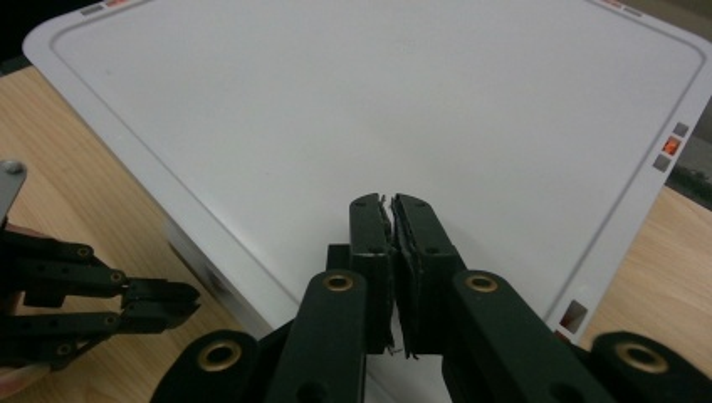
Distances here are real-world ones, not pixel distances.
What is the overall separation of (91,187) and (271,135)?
0.27 metres

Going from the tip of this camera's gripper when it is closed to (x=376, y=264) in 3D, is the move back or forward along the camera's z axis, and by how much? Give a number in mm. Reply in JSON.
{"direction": "back", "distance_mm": 37}

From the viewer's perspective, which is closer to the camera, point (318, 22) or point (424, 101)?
point (424, 101)

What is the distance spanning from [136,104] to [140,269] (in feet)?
0.59

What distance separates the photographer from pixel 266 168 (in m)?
0.13

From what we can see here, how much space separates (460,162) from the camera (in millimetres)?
138

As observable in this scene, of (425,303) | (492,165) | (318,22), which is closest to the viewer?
(425,303)

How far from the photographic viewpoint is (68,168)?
12.84 inches

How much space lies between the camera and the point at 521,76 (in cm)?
17.0

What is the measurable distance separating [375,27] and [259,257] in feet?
0.44

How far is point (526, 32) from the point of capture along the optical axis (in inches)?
7.54

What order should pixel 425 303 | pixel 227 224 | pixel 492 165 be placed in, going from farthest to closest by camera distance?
pixel 492 165 → pixel 227 224 → pixel 425 303

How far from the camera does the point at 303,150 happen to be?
0.14m

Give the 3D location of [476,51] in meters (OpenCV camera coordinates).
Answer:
(0.059, -0.074, 0.179)

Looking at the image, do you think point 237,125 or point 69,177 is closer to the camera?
point 237,125

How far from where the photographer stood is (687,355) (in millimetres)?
270

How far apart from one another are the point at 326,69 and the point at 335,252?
0.343ft

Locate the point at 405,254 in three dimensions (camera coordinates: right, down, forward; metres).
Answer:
(0.011, 0.012, 0.083)

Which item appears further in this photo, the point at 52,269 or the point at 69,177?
the point at 69,177

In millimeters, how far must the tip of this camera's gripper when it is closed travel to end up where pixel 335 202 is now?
20

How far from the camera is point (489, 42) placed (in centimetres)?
18.4

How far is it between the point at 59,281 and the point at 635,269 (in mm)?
409

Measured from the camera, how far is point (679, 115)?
0.523 ft

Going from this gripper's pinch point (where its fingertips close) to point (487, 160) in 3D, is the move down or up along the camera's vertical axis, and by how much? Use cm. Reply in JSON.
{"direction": "up", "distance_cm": 2.2}

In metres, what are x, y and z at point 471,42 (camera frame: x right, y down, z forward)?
(0.058, -0.080, 0.183)

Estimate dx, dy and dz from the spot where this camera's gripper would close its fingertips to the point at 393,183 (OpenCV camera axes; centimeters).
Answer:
(0.5, -1.3, 1.7)

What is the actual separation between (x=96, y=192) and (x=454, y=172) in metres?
0.32
